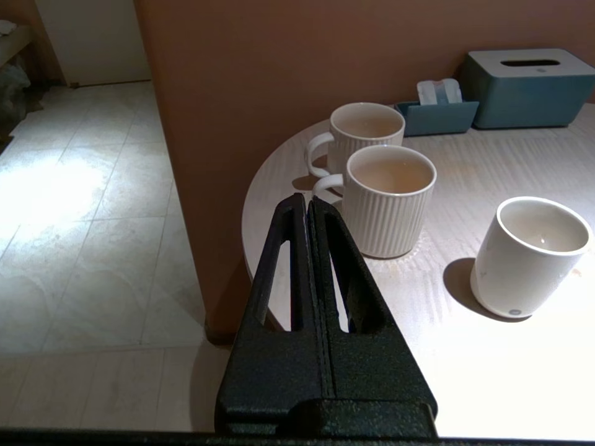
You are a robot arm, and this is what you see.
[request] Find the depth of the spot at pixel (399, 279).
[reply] It's 44.3 centimeters away.
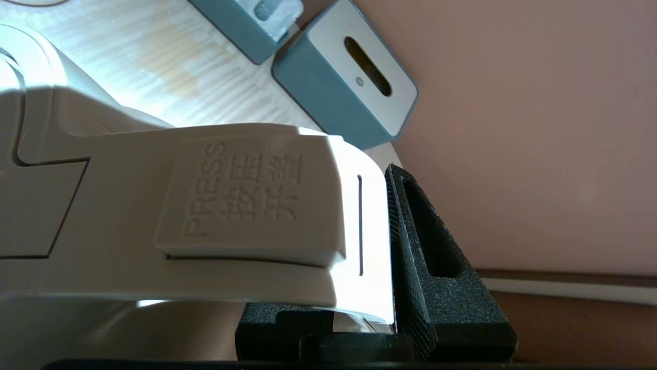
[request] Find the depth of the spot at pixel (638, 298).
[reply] It's 58.4 centimeters away.
